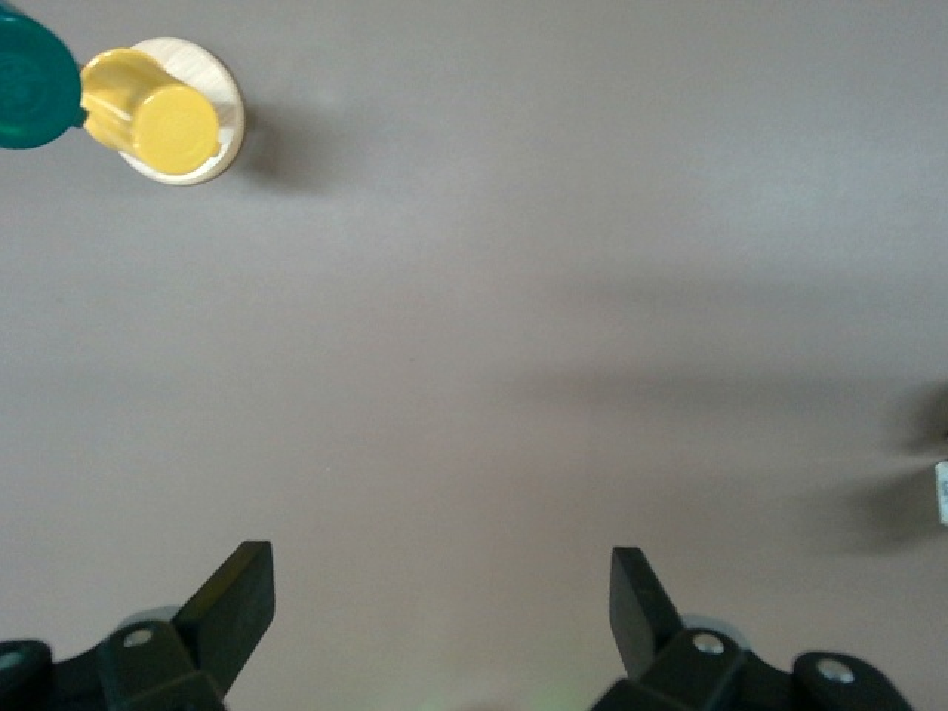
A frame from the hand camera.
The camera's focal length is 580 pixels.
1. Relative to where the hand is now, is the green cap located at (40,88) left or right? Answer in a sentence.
To center on the green cap located at (40,88), the arm must translate left.
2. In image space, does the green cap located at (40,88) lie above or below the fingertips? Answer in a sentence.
In the image, the green cap located at (40,88) is above the fingertips.
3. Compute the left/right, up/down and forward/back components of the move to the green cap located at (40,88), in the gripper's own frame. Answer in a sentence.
The hand-frame displacement from the fingertips to the green cap located at (40,88) is 213 mm to the left, 190 mm up and 143 mm forward.
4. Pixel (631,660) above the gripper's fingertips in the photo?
No.
